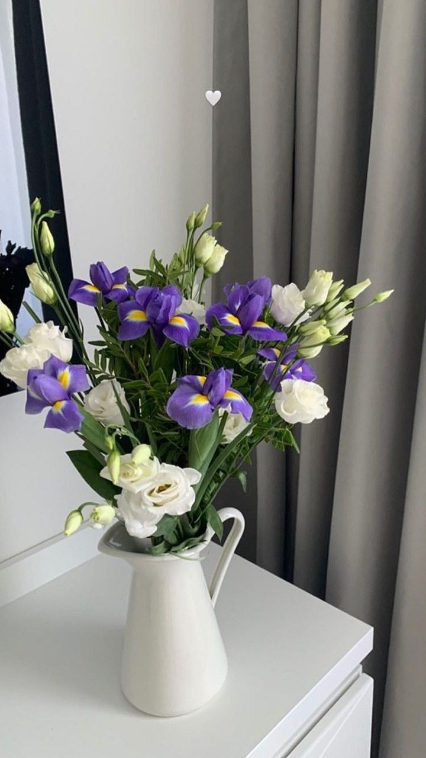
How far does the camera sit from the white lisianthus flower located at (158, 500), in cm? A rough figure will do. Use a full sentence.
From the lens, the white lisianthus flower located at (158, 500) is about 98 cm away.

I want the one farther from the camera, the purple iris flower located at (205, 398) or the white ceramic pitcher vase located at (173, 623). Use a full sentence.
Between the purple iris flower located at (205, 398) and the white ceramic pitcher vase located at (173, 623), the one lying at greater depth is the white ceramic pitcher vase.

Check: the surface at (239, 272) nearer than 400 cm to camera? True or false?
true

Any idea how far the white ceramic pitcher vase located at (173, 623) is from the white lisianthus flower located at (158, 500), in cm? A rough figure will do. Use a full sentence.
The estimated distance from the white lisianthus flower located at (158, 500) to the white ceramic pitcher vase located at (173, 623) is 21 cm.

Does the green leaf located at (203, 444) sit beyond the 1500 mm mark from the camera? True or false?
false

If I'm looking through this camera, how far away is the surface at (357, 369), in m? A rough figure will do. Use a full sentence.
The distance from the camera to the surface at (357, 369) is 1.37 m.

